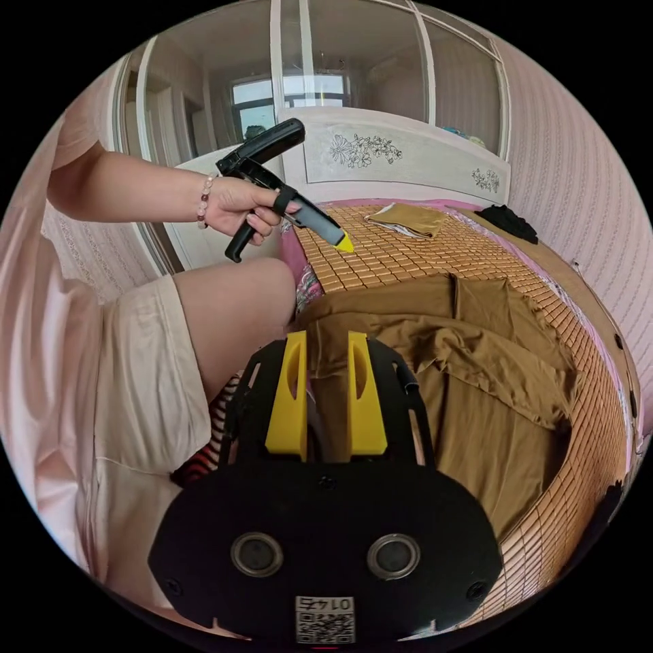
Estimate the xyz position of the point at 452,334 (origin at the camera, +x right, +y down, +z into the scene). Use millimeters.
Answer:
(191, 2, 254)

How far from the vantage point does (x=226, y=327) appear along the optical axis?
0.256 m

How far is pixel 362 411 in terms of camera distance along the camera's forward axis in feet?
0.230

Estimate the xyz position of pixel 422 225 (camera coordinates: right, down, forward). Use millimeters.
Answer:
(311, -352, 524)

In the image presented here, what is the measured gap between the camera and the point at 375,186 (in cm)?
80.6

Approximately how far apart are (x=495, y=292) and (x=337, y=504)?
1.624ft

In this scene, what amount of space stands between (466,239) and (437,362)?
0.603 m

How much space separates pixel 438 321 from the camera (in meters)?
0.271

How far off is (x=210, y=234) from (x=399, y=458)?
111.2cm

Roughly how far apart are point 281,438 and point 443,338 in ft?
0.876

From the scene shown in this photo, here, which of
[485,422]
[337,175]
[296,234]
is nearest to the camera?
[485,422]

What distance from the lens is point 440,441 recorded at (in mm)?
163

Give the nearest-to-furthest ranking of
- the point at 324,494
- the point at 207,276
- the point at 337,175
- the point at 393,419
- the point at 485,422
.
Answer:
the point at 324,494 → the point at 393,419 → the point at 485,422 → the point at 207,276 → the point at 337,175

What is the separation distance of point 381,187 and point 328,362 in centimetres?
101.7

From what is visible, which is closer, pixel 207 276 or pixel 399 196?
pixel 207 276

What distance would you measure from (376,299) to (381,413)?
0.265 meters

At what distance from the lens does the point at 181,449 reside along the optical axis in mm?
168

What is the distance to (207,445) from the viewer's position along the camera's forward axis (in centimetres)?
20.2

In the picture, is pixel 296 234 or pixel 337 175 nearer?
pixel 296 234

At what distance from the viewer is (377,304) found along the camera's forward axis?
304mm

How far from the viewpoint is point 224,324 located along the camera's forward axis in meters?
0.252

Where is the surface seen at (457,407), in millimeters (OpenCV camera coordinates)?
(153, 88, 185)
